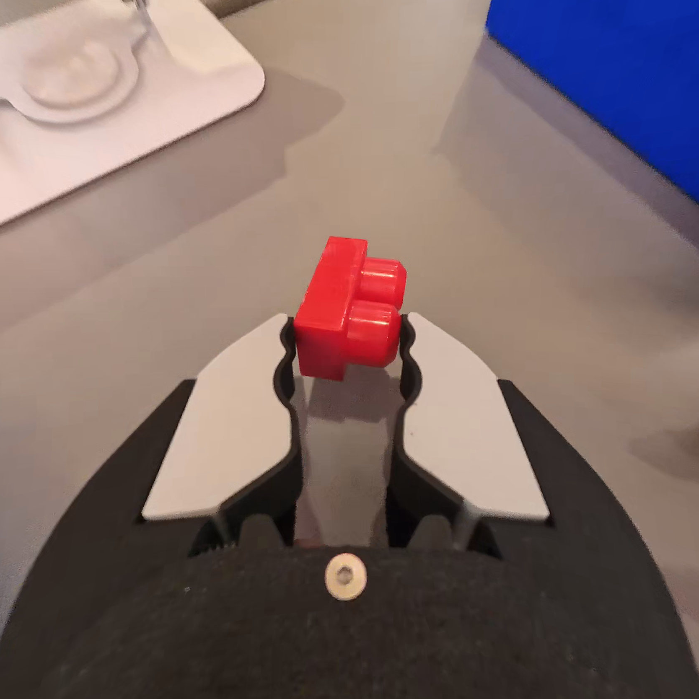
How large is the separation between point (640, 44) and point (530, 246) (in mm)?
127

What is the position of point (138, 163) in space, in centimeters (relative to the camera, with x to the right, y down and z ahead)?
(-13.9, -12.2, 21.8)

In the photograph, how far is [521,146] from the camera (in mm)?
228

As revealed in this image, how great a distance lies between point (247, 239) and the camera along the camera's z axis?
203 mm

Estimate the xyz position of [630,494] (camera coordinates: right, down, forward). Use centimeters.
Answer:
(13.4, 6.9, 16.3)

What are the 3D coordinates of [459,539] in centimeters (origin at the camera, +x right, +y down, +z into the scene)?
(2.1, 3.7, 6.6)

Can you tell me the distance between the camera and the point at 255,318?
0.616 feet

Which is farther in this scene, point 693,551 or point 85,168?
point 85,168

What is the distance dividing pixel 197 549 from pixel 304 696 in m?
0.028

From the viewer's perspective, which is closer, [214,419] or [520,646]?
[520,646]

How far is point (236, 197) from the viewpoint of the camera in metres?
0.212

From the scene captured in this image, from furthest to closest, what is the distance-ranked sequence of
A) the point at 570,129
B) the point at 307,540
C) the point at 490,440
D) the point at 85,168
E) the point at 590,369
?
the point at 570,129 → the point at 85,168 → the point at 590,369 → the point at 307,540 → the point at 490,440

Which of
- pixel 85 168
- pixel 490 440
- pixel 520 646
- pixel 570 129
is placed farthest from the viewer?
pixel 570 129

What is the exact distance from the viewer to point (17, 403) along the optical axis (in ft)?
0.562

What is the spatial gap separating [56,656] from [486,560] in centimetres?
6.0

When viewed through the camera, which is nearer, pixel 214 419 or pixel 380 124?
pixel 214 419

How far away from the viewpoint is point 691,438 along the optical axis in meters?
0.171

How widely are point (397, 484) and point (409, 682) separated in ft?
0.119

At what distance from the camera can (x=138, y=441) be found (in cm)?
7.5

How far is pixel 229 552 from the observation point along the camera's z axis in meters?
0.052

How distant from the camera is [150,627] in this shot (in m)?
0.045

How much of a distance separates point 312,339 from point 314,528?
91 millimetres

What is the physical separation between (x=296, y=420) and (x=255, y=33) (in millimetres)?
324
